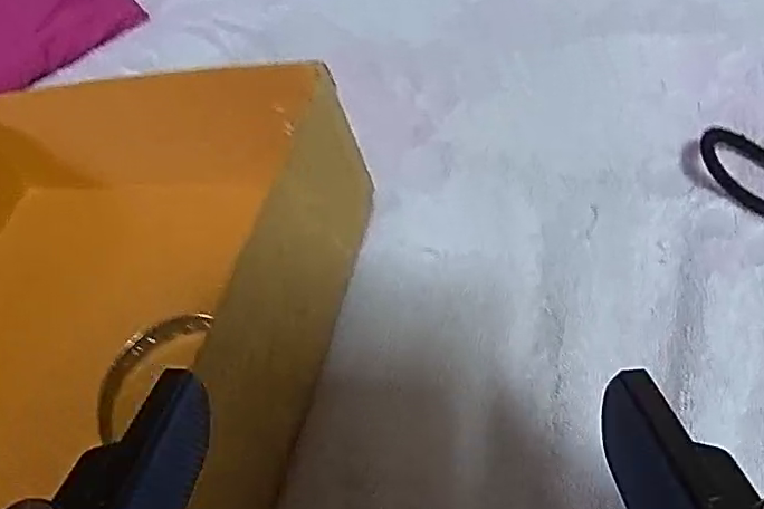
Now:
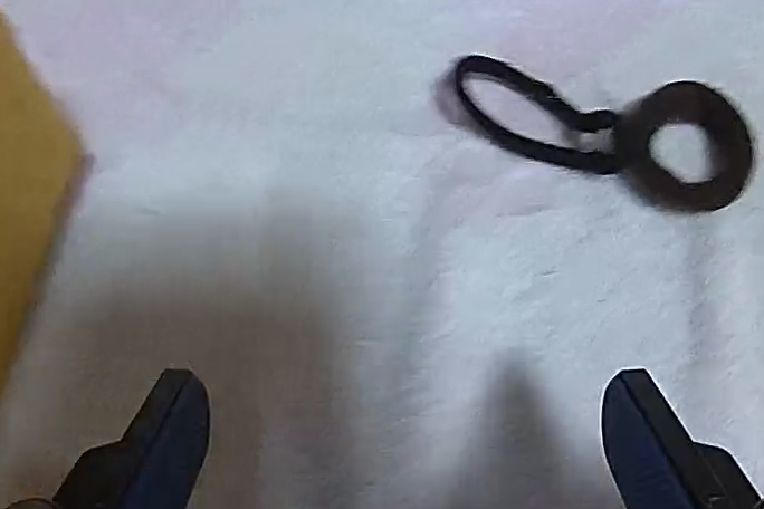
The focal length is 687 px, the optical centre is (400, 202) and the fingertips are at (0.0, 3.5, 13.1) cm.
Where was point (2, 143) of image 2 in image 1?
[323, 180]
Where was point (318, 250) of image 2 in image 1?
[591, 289]
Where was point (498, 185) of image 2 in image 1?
[740, 238]
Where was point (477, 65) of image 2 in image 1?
[719, 136]
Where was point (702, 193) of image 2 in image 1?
out of view
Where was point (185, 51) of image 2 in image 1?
[448, 110]
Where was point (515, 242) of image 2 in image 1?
[757, 287]
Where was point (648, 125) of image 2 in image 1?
out of view
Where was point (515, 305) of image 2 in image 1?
[759, 339]
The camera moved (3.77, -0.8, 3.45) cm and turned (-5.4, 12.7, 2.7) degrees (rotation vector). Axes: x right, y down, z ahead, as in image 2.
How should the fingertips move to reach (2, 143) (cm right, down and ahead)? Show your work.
In image 1: (323, 180)
Lens distortion: too large to triangulate
Depth by eye ~ 16.8 cm
Right of the camera ~ -11.1 cm
Down from the camera ~ -1.7 cm
Offset = (right, down, depth) - fingertips = (-11.1, -1.7, 16.8) - (0.0, 3.5, 13.1) = (-11.1, -5.2, 3.7) cm
Is that point where the fingertips would close? no
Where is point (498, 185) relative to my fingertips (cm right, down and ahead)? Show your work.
In image 1: (740, 238)
Lens distortion: too large to triangulate
Depth by eye ~ 20.2 cm
Right of the camera = (x - centre x) * depth / focal length = (498 - 400) * 20.2 / 687 = 2.9 cm
Down from the camera = (y - centre y) * depth / focal length = (185 - 202) * 20.2 / 687 = -0.5 cm
Offset = (right, down, depth) - fingertips = (2.9, -0.5, 20.2) - (0.0, 3.5, 13.1) = (2.9, -4.0, 7.1) cm
Is that point where the fingertips would close? no
